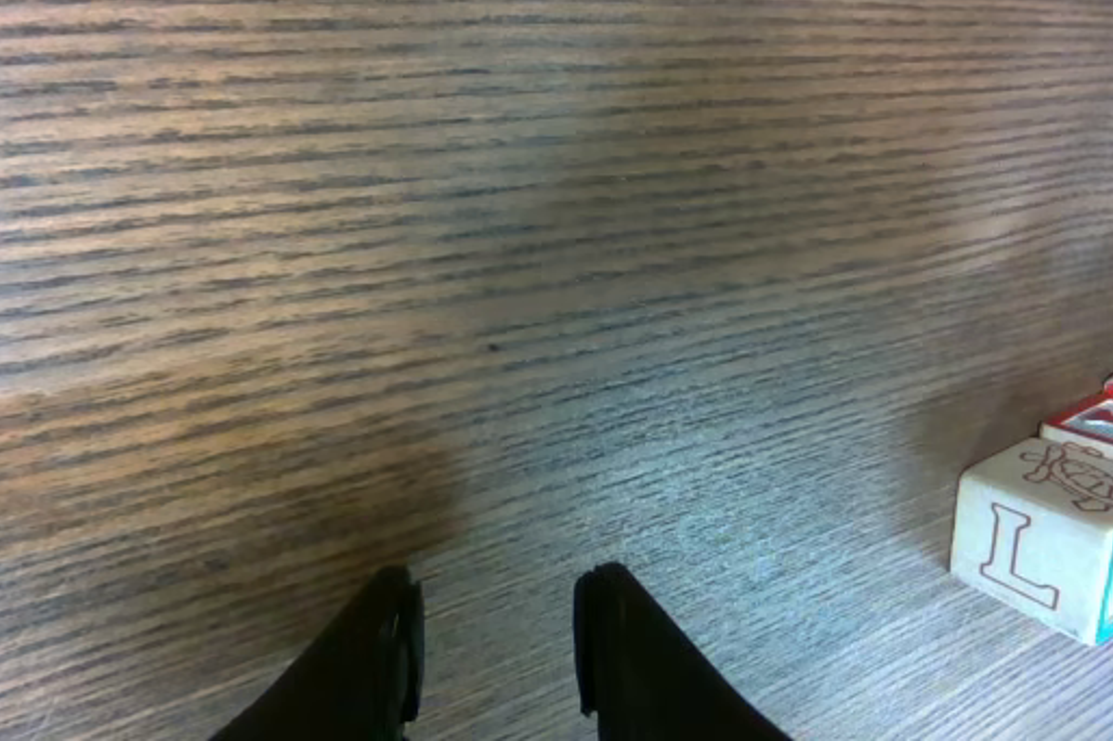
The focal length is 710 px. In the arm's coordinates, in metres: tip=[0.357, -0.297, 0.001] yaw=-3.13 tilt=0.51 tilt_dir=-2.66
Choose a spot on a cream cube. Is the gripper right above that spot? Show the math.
Cream cube: at (1066, 516)
Spot straight below the gripper: (464, 559)
Gap right in the picture ≈ 0.127 m
Gap up in the picture ≈ -0.009 m (as if seen from straight overhead; perspective puts the point's pixel above the landing spot)
Picture right, in the arm's axes = (cos(yaw), sin(yaw)) = (cos(-3.13), sin(-3.13)) = (-1.000, -0.012)
Picture up, in the arm's axes = (-sin(yaw), cos(yaw)) = (0.012, -1.000)
Move = gap right · picture right + gap up · picture up = 0.127 · (-1.000, -0.012) + (-0.009) · (0.012, -1.000) = (-0.127, 0.007) m
Target = tip + move = (0.357, -0.297) + (-0.127, 0.007) = (0.230, -0.290) m
Distance to move = √((-0.127)² + 0.007²) = 0.127 m
Lined up (within 0.02 m)? 0.127 ≥ 0.02, so no
